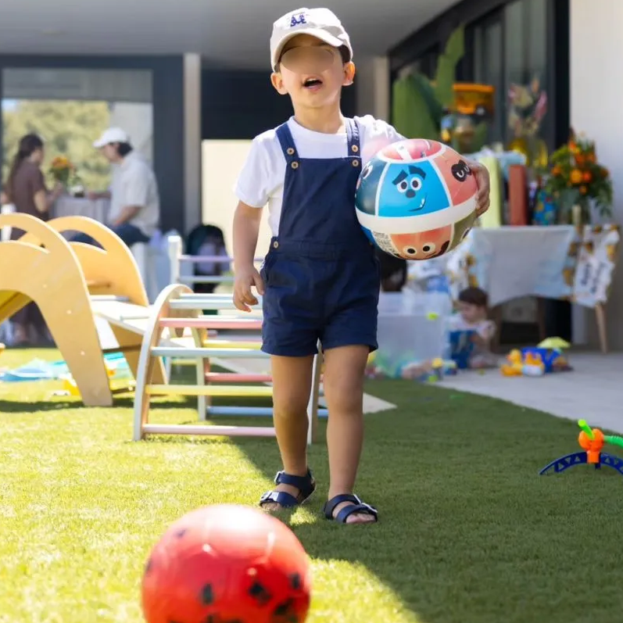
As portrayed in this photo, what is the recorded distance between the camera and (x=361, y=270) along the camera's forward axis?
2.97m

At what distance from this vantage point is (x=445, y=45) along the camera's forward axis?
1190cm

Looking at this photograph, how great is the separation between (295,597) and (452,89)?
764cm

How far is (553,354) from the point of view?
7.03 meters

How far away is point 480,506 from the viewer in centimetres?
300

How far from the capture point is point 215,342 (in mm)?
5042

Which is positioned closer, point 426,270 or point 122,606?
point 122,606

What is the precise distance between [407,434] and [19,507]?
1.82m

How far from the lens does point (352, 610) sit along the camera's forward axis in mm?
2044

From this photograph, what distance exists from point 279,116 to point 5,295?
10.9 m

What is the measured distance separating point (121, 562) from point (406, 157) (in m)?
1.10

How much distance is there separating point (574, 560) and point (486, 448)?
163cm

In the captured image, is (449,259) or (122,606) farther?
(449,259)

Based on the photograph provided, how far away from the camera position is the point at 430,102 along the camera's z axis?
9255 mm

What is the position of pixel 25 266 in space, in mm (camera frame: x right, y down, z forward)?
(-1161, -181, 5333)

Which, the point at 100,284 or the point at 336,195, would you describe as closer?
the point at 336,195

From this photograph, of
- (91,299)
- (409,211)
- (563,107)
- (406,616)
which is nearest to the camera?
(406,616)

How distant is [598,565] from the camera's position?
2391 millimetres

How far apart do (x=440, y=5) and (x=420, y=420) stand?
750 cm

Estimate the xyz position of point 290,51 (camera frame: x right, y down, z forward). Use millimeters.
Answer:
(-48, -593, 3001)

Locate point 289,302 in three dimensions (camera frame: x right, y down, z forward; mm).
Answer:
(-50, -19, 2981)

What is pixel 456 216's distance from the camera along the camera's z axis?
2.92 m

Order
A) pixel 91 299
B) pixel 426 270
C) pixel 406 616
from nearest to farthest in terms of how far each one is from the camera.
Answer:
pixel 406 616, pixel 91 299, pixel 426 270
